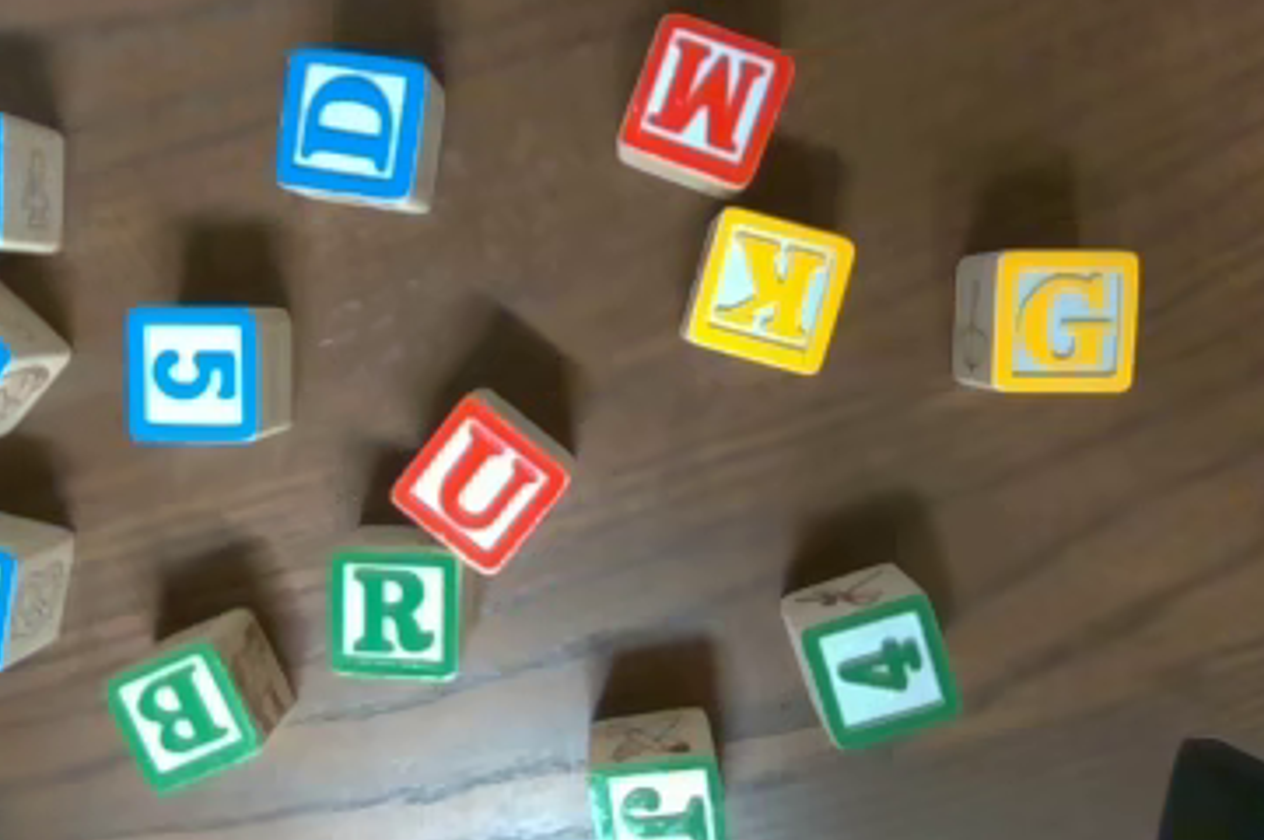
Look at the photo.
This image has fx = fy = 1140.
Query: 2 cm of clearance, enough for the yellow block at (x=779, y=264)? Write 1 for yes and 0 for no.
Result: 0
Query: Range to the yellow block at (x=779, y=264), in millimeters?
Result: It's 245 mm away.
